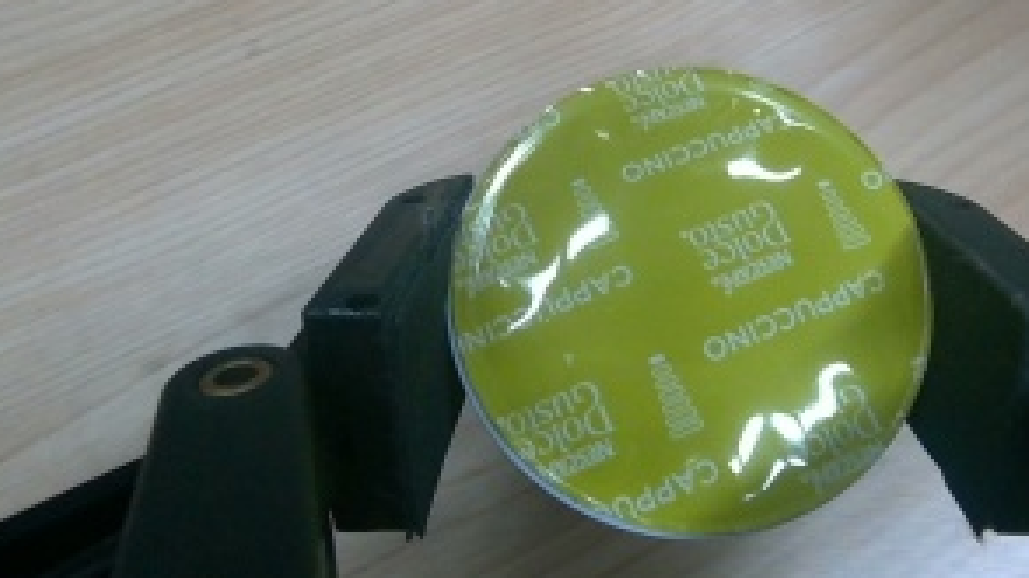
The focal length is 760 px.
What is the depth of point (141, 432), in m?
0.135
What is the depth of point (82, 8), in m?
0.169
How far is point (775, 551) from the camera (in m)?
0.130
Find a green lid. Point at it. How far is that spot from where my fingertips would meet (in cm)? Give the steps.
Where the fingertips would meet: pixel (674, 254), depth: about 11.2 cm
Green lid: pixel (691, 296), depth: about 8.0 cm
Ahead = object depth - fingertip depth = 8.0 - 11.2 = -3.2 cm
Right of the fingertips: about -0.1 cm
Down from the fingertips: about 0.3 cm
Straight-line distance = sqrt(ahead^2 + right^2 + down^2) = sqrt((-3.2)^2 + (-0.1)^2 + 0.3^2) = 3.2 cm
